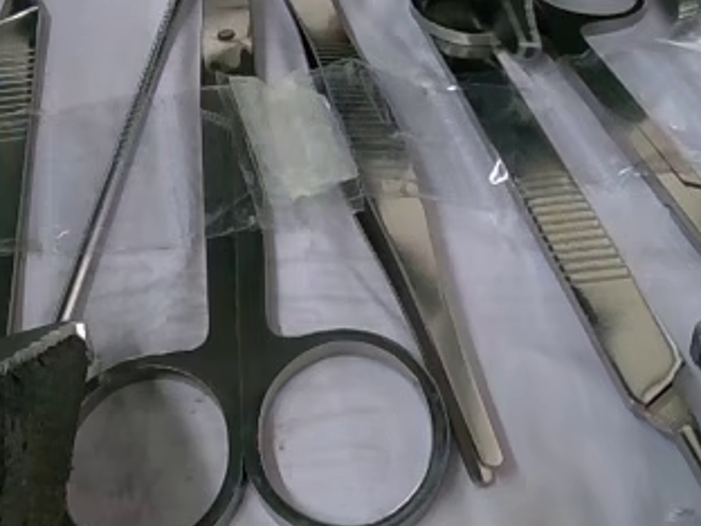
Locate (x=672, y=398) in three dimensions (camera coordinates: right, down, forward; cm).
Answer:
(3.8, 1.6, 10.4)

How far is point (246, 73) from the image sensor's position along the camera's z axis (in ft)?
0.483

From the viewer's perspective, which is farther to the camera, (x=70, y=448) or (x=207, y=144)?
(x=207, y=144)

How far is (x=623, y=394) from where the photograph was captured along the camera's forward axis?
0.346ft

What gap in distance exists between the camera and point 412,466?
0.099 metres

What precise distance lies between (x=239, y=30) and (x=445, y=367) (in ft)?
0.252

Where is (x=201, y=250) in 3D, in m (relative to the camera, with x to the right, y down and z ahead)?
(-0.020, -0.002, 0.119)

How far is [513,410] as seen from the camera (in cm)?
10.4

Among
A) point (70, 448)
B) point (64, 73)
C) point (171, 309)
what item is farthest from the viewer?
point (64, 73)

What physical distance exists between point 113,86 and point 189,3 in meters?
0.030

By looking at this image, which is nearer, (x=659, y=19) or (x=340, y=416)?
(x=340, y=416)

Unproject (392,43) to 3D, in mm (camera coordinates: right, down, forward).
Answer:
(7, -38, 153)

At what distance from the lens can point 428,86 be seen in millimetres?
144

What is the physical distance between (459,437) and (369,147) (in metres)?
0.050

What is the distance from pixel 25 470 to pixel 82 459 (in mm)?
21

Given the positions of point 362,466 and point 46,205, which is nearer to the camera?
point 362,466

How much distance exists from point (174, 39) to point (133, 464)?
0.271ft

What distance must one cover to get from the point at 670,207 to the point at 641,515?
0.051m

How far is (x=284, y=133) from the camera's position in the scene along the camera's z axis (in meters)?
0.135

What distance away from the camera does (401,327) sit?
0.112 metres

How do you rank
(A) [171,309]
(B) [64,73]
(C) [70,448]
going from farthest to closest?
(B) [64,73] → (A) [171,309] → (C) [70,448]

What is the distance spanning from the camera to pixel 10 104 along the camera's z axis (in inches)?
5.46

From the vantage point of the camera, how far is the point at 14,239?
118 millimetres
